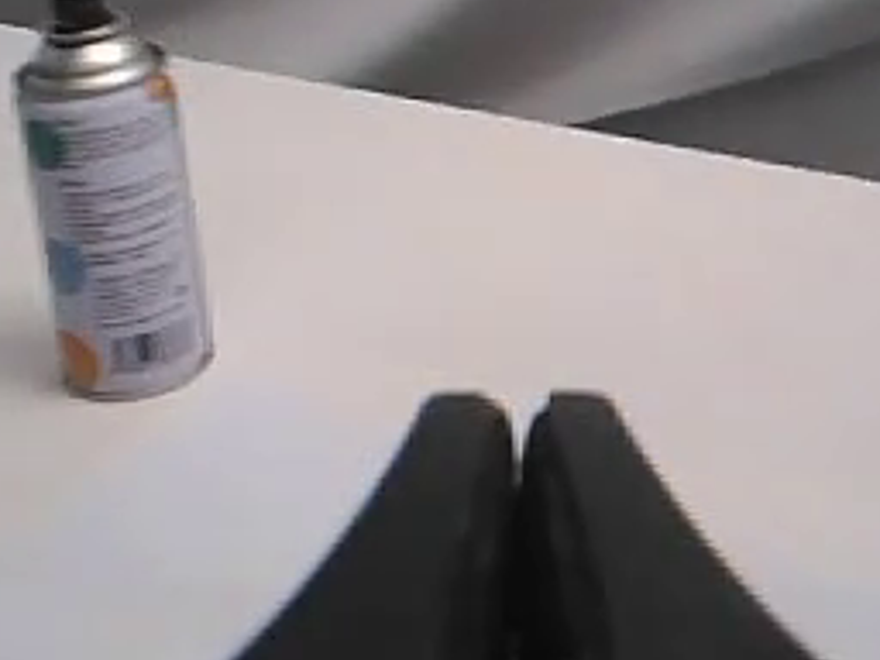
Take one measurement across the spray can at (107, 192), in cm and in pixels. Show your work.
Real size: about 5.5 cm
Edge pixels: (37, 204), (186, 179)
Size in pixels = sqrt((186 - 37)^2 + (204 - 179)^2) = 151 px
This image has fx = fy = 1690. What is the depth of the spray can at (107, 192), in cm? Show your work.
Distance from the camera = focal length * real size / size in pixels = 1690 * 5.5 / 151 = 61.6 cm
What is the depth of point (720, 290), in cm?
69.1
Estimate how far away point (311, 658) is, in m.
0.080
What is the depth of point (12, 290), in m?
0.755
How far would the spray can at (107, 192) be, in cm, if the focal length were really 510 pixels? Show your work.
Distance from the camera = focal length * real size / size in pixels = 510 * 5.5 / 151 = 18.6 cm
